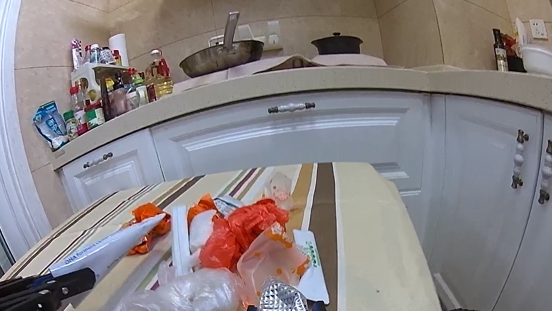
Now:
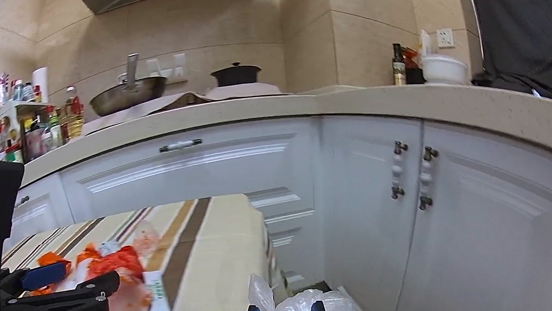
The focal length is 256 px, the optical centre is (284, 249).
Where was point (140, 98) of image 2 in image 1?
[237, 60]
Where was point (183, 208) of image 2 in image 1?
[304, 171]
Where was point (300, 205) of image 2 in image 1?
[408, 183]
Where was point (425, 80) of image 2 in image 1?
[526, 71]
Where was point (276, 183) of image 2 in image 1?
[387, 158]
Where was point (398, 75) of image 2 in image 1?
[500, 61]
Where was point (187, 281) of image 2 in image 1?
[344, 246]
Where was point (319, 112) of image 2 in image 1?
[431, 90]
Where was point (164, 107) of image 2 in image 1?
[270, 68]
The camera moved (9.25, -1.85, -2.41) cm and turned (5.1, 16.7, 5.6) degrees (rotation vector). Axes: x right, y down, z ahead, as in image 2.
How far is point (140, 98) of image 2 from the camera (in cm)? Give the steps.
Match in image 1: (237, 60)
Lens distortion: too large to triangulate
Depth ≈ 65.6 cm
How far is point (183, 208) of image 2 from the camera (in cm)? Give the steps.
Match in image 1: (304, 171)
Lens distortion: too large to triangulate
Depth ≈ 48.4 cm
